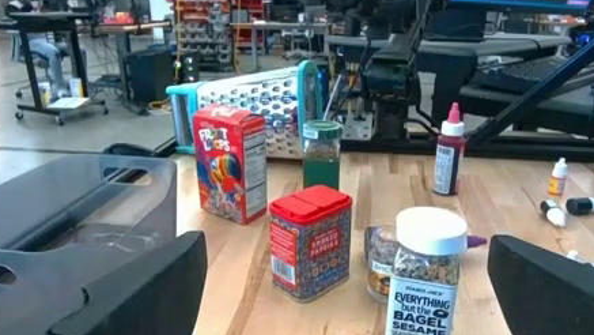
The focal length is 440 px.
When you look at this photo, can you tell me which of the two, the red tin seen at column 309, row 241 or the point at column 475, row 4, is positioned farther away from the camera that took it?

Ranking the red tin seen at column 309, row 241 and the point at column 475, row 4 by depth, the farther comes out as the point at column 475, row 4.

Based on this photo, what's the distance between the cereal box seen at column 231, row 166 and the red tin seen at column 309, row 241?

Between the cereal box seen at column 231, row 166 and the red tin seen at column 309, row 241, the distance is 17.8 centimeters.

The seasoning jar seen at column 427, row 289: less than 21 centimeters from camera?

no

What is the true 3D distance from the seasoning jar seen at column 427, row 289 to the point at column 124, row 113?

distance from the seasoning jar seen at column 427, row 289 to the point at column 124, row 113 is roughly 325.6 centimeters

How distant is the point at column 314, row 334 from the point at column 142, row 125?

distance from the point at column 142, row 125 to the point at column 314, row 334 is roughly 286.2 centimeters

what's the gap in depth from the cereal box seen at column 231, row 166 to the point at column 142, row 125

The distance from the camera to the point at column 142, row 125 minus the distance to the cereal box seen at column 231, row 166 comes out to 247.5 centimeters.

